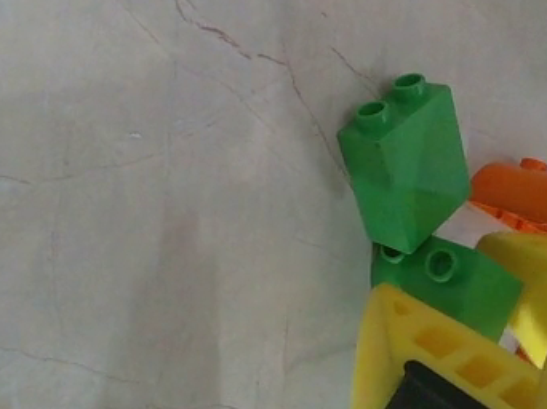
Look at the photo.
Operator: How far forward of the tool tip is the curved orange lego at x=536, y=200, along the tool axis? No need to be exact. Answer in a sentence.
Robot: For the fingertips to be even with the curved orange lego at x=536, y=200, the arm must advance 102 millimeters.
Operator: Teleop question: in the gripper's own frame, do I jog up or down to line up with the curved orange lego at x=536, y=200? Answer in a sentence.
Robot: In gripper coordinates, the vertical direction toward the curved orange lego at x=536, y=200 is down.
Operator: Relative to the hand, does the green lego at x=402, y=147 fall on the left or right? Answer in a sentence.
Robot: With the gripper as reference, the green lego at x=402, y=147 sits to the right.
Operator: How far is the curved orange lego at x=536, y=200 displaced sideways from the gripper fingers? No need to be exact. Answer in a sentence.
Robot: In the left-right direction, the curved orange lego at x=536, y=200 is displaced from the claw by 101 millimeters right.
